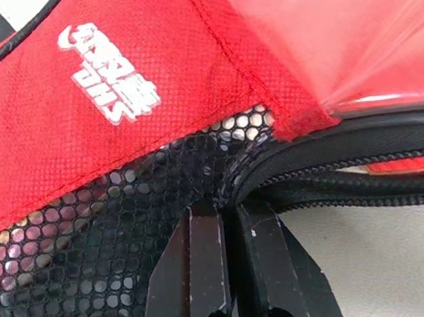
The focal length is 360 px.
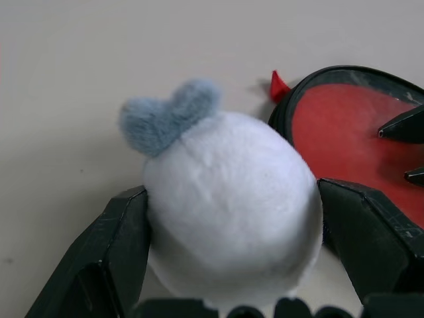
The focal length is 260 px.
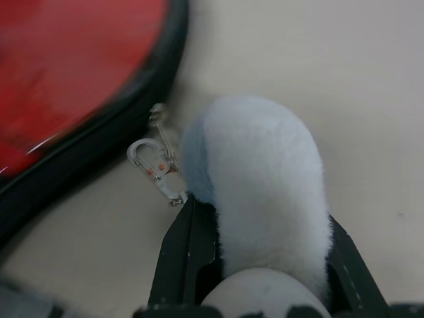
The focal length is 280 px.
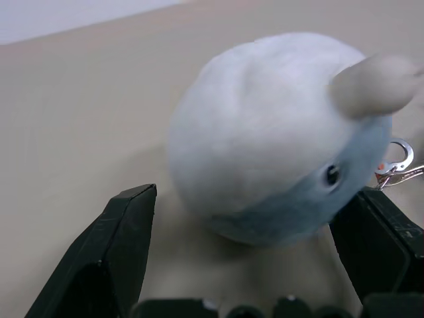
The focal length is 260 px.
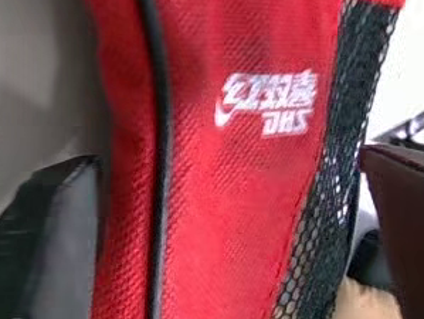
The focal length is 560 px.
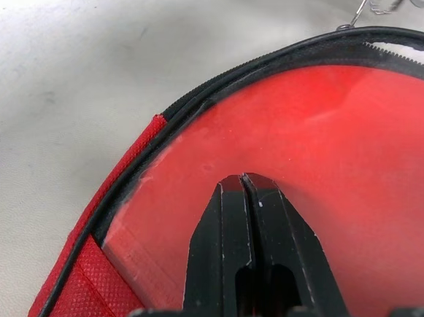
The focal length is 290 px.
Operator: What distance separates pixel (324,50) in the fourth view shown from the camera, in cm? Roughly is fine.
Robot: 8cm.
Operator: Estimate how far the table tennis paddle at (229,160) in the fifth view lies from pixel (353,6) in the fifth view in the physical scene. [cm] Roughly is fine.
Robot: 7cm.
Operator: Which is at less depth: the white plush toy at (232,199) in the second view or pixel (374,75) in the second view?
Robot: The white plush toy at (232,199) in the second view.
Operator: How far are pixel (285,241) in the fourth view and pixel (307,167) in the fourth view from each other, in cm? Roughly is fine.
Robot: 3cm.
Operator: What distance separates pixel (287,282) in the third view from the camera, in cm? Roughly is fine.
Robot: 5cm.
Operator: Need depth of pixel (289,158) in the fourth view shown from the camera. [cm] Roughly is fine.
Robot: 6cm.
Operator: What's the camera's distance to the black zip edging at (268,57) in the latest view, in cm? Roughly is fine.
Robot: 12cm.
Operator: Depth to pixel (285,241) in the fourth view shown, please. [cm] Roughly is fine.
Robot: 8cm.
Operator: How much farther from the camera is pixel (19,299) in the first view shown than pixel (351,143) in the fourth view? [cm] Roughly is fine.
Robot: 3cm.
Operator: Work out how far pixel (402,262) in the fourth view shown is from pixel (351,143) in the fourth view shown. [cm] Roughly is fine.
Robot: 3cm.
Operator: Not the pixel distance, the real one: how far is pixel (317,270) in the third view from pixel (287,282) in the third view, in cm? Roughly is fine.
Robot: 1cm.
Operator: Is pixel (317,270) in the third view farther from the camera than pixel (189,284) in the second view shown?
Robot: No.
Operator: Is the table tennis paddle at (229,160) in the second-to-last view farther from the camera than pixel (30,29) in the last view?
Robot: No.
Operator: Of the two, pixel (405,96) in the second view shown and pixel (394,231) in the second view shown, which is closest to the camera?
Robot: Pixel (394,231) in the second view shown.
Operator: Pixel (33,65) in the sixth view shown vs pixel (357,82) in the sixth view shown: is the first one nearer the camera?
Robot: No.
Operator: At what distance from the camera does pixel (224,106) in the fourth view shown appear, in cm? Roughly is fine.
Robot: 7cm.
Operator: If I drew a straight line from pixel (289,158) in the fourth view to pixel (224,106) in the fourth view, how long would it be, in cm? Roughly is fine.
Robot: 2cm.
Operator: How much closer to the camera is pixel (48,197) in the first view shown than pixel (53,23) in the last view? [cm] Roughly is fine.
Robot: 7cm.
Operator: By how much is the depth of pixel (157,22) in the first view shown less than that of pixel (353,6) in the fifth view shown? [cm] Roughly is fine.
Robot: 6cm.
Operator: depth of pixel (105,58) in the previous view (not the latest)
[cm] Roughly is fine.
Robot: 11cm.
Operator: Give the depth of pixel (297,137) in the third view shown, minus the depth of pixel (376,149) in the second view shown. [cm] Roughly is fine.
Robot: -12cm.
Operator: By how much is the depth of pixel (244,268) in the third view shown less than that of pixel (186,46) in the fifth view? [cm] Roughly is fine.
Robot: 5cm.
